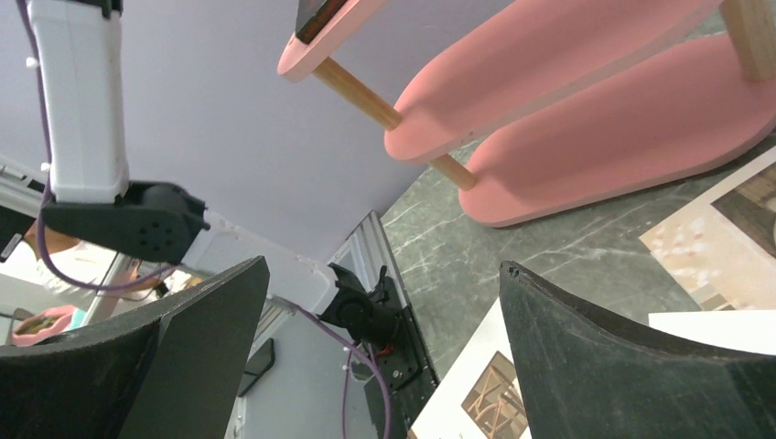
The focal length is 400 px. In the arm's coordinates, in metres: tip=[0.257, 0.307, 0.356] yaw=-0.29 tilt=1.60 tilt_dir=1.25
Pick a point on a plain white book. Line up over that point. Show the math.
Plain white book: pixel (734, 329)
Spot straight below the gripper: (677, 434)
Gap right in the image ≈ 0.077 m
Gap up in the image ≈ 0.036 m
Image right, in the arm's axes = (cos(yaw), sin(yaw)) = (cos(-0.29), sin(-0.29)) = (0.958, -0.286)
Image up, in the arm's axes = (-sin(yaw), cos(yaw)) = (0.286, 0.958)
Move = gap right × image right + gap up × image up = 0.077 × (0.958, -0.286) + 0.036 × (0.286, 0.958) = (0.084, 0.012) m
New position = tip + move = (0.257, 0.307) + (0.084, 0.012) = (0.341, 0.319) m
Distance to move = √(0.084² + 0.012²) = 0.085 m
Lined up before the move (within 0.02 m)? 0.085 ≥ 0.02, so no
